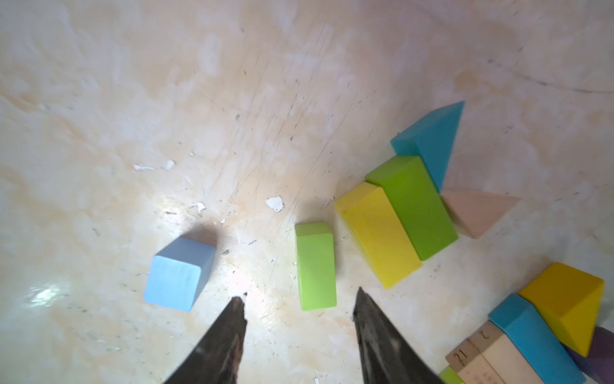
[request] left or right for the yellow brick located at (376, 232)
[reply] right
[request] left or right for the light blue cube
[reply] left
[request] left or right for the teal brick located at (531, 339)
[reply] right
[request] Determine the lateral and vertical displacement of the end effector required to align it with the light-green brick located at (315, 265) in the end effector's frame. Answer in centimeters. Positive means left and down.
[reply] -1.0, +2.3
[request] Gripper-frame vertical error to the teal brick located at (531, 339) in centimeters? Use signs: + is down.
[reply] +9.4
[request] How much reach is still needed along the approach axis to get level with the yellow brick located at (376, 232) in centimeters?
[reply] 5.1
